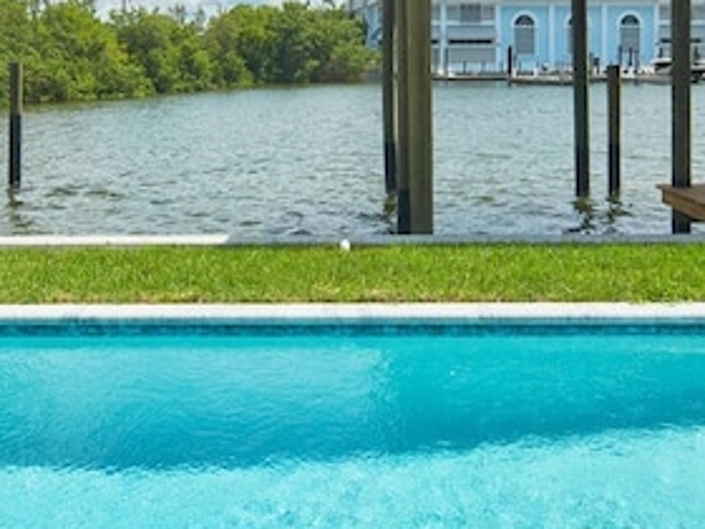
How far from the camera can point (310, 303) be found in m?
6.67

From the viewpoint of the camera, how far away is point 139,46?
77294 mm

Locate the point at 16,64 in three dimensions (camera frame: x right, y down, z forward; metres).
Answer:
(-6.08, -3.63, 19.45)

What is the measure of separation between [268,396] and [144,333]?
39.2 inches

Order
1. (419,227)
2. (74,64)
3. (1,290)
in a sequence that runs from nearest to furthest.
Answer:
(1,290), (419,227), (74,64)

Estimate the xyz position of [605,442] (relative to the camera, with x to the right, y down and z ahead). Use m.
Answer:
(1.24, 0.86, 5.43)

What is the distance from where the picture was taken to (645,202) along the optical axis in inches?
642

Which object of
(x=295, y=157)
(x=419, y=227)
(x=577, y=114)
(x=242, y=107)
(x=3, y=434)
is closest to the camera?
(x=3, y=434)

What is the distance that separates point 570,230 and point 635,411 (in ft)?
27.2

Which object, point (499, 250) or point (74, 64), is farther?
point (74, 64)

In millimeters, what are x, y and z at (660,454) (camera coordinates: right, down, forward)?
(1463, 894, 5269)

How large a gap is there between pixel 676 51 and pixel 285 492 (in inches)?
303

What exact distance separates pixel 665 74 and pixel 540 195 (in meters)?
60.3

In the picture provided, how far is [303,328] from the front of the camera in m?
6.33

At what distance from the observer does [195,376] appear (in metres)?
6.01

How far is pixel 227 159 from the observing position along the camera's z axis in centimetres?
2446

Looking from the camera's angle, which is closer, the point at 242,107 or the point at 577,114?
the point at 577,114

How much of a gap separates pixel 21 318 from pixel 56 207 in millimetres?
10799

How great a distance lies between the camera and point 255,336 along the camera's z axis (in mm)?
6332

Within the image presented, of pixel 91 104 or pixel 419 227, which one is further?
pixel 91 104

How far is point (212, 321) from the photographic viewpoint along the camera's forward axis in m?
6.35

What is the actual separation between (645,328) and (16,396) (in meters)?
3.49

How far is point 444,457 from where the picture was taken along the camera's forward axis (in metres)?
5.30
